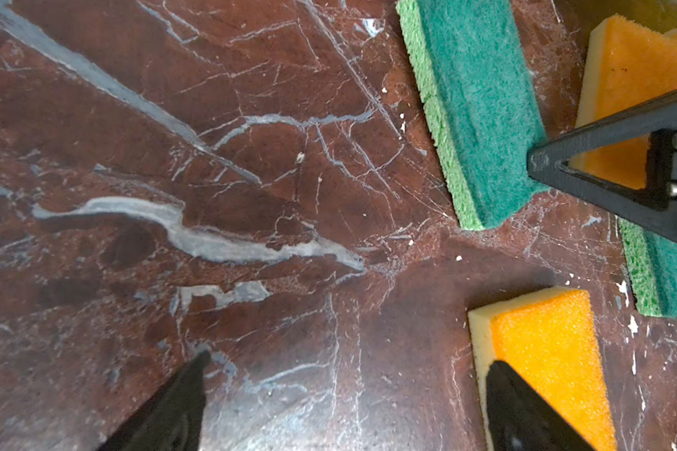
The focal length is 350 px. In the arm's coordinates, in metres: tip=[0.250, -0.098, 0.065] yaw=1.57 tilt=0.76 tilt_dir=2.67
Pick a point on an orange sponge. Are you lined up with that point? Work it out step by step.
Orange sponge: at (632, 76)
Spot straight below the gripper: (285, 338)
Error right in the picture: about 0.224 m
Error up in the picture: about 0.140 m
Picture right, in the arm's axes = (cos(yaw), sin(yaw)) = (cos(1.57), sin(1.57)) = (0.001, 1.000)
Picture up, in the arm's axes = (-sin(yaw), cos(yaw)) = (-1.000, 0.001)
Move = error right * picture right + error up * picture up = 0.224 * (0.001, 1.000) + 0.140 * (-1.000, 0.001) = (-0.140, 0.224) m
Goal = tip + move = (0.250, -0.098) + (-0.140, 0.224) = (0.110, 0.126) m
Length of the move = sqrt((-0.140)^2 + 0.224^2) = 0.264 m
Lined up (within 0.02 m)? 0.264 >= 0.02, so no
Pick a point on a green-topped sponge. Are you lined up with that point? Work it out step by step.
Green-topped sponge: at (475, 97)
Spot straight below the gripper: (285, 338)
Error right in the picture: about 0.093 m
Error up in the picture: about 0.107 m
Picture right, in the arm's axes = (cos(yaw), sin(yaw)) = (cos(1.57), sin(1.57)) = (0.001, 1.000)
Picture up, in the arm's axes = (-sin(yaw), cos(yaw)) = (-1.000, 0.001)
Move = error right * picture right + error up * picture up = 0.093 * (0.001, 1.000) + 0.107 * (-1.000, 0.001) = (-0.107, 0.093) m
Goal = tip + move = (0.250, -0.098) + (-0.107, 0.093) = (0.143, -0.005) m
Length of the move = sqrt((-0.107)^2 + 0.093^2) = 0.142 m
Lined up (within 0.02 m)? 0.142 >= 0.02, so no
